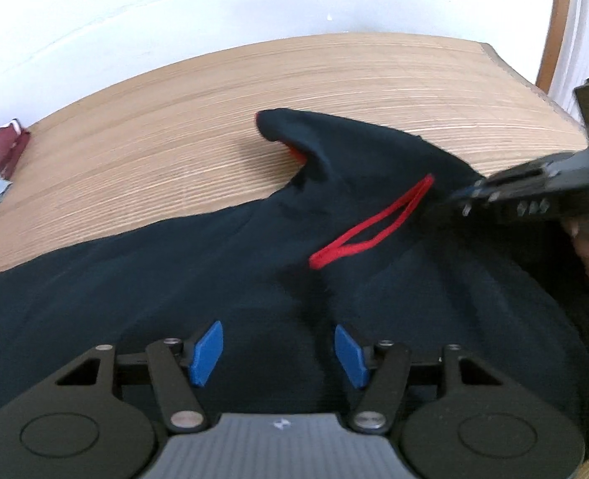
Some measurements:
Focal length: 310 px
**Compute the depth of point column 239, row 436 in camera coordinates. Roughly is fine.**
5 cm

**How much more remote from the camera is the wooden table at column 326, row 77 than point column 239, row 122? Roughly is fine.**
6 cm

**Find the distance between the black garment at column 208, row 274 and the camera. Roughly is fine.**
25 cm

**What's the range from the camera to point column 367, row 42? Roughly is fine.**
55 cm

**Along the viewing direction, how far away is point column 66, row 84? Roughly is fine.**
54 cm

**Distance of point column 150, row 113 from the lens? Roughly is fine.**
43 cm

